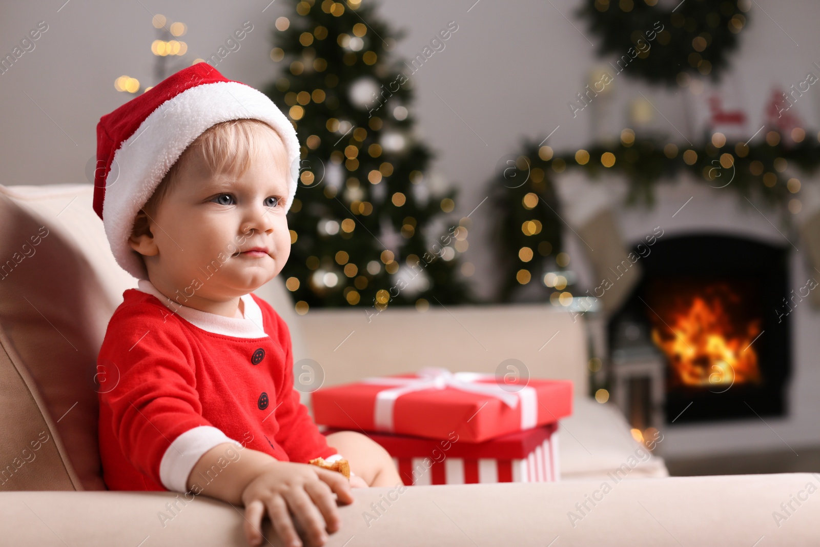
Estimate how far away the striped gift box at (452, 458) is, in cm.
92.9
